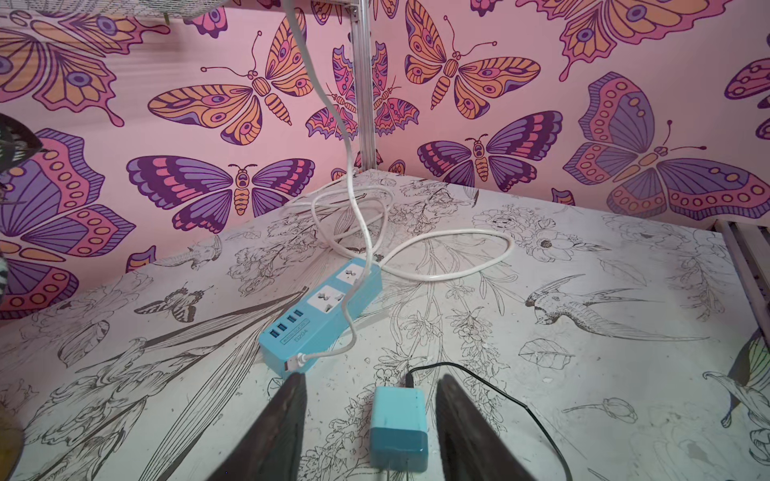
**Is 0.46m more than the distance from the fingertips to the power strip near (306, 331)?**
yes

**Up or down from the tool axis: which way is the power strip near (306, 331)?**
down

